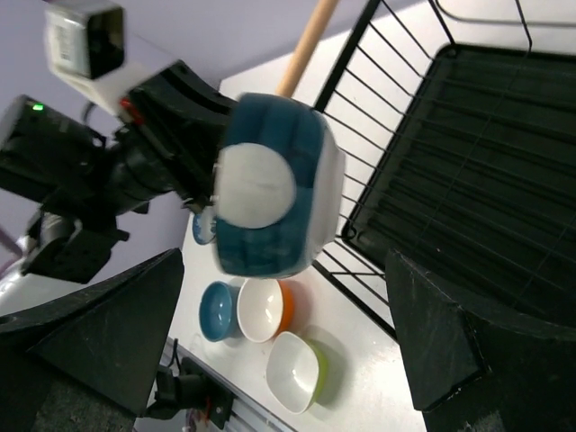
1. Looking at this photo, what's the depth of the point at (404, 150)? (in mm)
483 mm
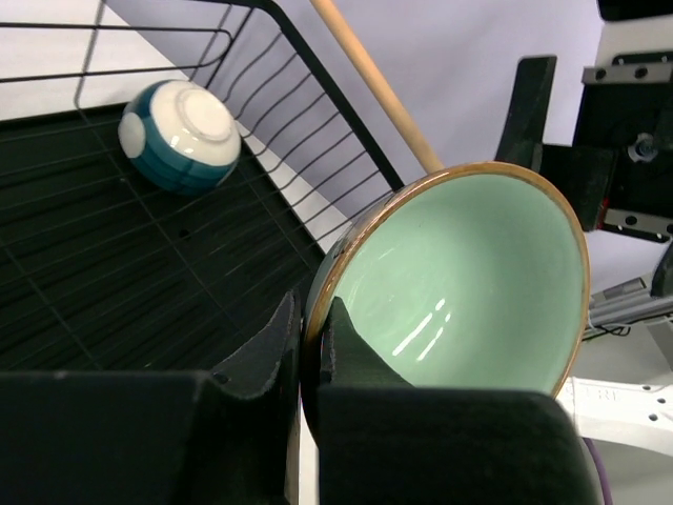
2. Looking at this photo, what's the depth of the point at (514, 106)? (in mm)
243 mm
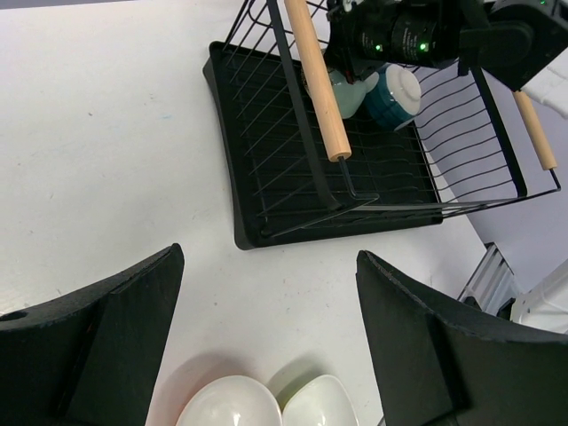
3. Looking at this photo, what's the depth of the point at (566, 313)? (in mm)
447 mm
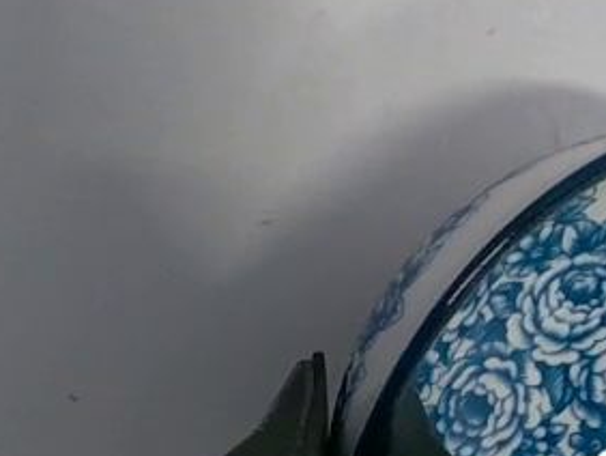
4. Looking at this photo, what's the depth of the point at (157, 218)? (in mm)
145 mm
